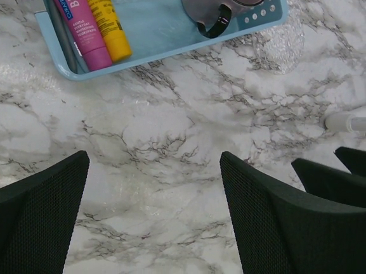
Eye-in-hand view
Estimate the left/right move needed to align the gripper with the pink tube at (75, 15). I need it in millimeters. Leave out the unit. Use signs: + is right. -90
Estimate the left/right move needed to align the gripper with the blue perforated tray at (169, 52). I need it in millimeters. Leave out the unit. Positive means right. 11
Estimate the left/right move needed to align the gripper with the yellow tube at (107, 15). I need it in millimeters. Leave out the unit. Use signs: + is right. -60
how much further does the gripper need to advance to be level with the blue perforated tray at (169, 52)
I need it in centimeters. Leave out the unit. 14.5
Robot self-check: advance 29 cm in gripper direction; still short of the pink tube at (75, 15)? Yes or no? no
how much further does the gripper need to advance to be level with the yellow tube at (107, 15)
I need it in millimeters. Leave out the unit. 201
